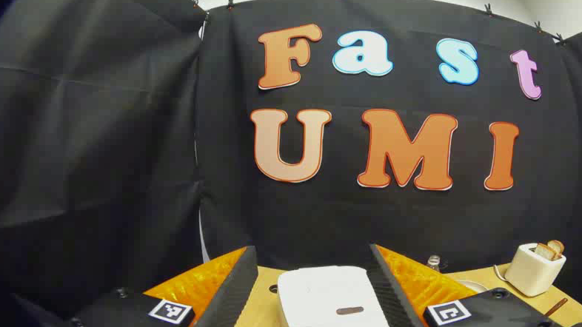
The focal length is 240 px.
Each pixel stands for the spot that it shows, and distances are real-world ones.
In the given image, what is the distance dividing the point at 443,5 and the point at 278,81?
0.87 m

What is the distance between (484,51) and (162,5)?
1.35 m

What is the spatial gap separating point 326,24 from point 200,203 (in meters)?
1.04

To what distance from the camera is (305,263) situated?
2.992 ft

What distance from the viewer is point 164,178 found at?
2.701 ft

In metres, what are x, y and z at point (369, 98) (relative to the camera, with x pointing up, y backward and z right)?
(0.264, -0.789, 0.281)

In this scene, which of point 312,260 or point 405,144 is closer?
point 405,144

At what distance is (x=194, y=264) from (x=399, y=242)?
35.77 inches

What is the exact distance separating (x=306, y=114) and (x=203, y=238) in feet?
2.60

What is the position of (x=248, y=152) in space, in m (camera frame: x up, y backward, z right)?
(0.051, -0.945, -0.173)

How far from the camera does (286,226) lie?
0.92 m

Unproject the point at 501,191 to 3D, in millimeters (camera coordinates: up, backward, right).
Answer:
(-143, -658, 828)

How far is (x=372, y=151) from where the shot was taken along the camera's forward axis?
794 mm

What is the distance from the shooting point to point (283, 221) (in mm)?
924

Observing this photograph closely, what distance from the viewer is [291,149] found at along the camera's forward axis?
2.901 feet

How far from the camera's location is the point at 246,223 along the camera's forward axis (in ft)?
3.24

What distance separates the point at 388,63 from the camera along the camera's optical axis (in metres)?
0.76

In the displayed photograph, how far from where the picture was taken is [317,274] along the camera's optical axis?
51.1 cm

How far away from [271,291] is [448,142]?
33.73 inches

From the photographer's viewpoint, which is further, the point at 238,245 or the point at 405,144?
the point at 238,245

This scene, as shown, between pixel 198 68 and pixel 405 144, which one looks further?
pixel 198 68
